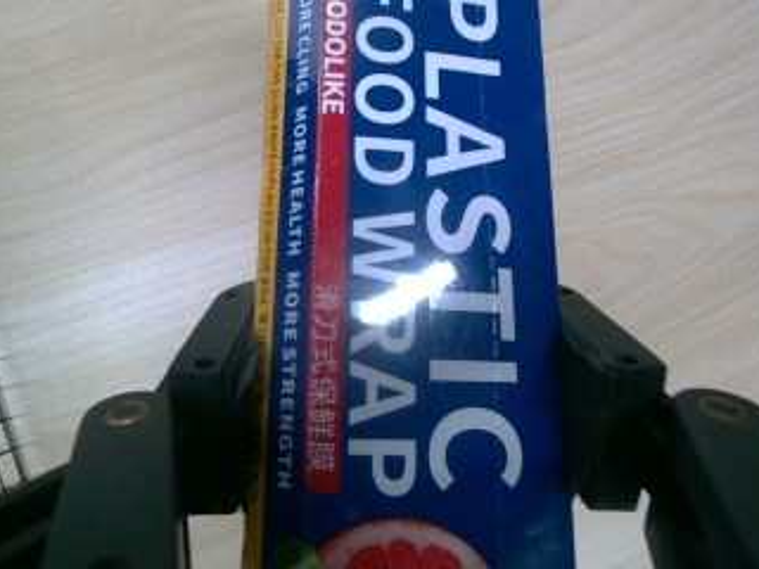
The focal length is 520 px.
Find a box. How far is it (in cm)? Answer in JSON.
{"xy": [411, 480], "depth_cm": 7.9}
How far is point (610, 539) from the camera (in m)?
0.243
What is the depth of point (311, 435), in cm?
8.0
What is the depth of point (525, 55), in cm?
10.1
